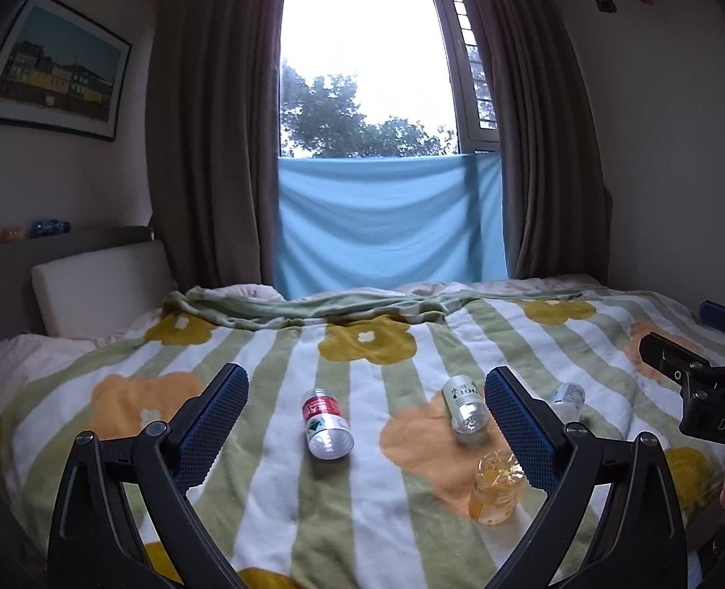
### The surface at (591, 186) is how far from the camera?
Approximately 105.4 cm

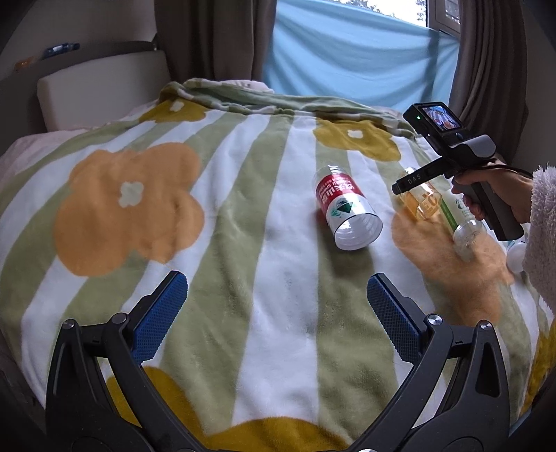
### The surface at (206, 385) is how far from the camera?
Approximately 12.4 cm

